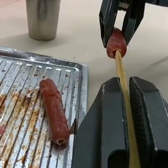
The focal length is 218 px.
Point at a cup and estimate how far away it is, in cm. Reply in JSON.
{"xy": [43, 10], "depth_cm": 35.9}
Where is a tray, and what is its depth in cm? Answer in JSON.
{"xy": [77, 82], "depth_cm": 28.0}
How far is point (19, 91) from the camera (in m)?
0.25
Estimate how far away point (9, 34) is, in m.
0.38
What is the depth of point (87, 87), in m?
0.27
